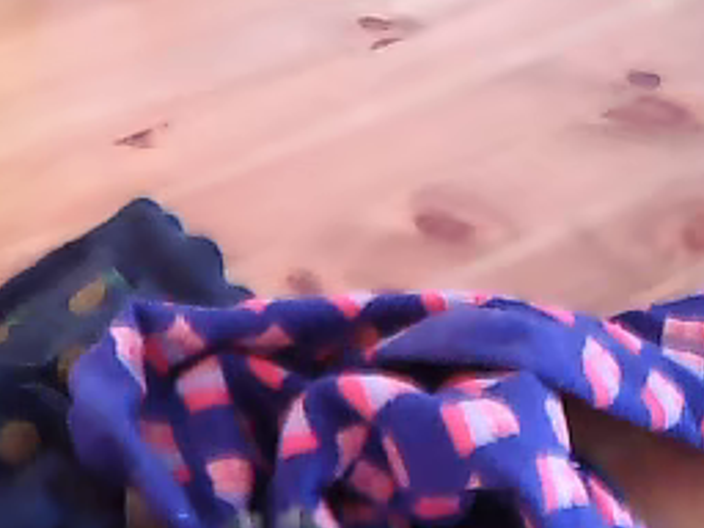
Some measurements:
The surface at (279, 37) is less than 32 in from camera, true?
yes

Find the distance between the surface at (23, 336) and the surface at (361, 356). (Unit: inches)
The Euclidean distance from the surface at (23, 336) to the surface at (361, 356) measures 3.7 in.

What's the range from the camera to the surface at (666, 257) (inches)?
In camera coordinates, the surface at (666, 257) has a depth of 16.7 in.

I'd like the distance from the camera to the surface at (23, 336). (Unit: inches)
The range from the camera to the surface at (23, 336) is 13.3 in.

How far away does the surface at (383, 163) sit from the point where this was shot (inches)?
From where the picture was taken, the surface at (383, 163) is about 17.4 in away.

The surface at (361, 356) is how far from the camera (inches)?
From the lens, the surface at (361, 356) is about 13.2 in away.

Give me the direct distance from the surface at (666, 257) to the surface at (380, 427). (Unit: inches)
The distance of the surface at (666, 257) from the surface at (380, 427) is about 6.4 in.

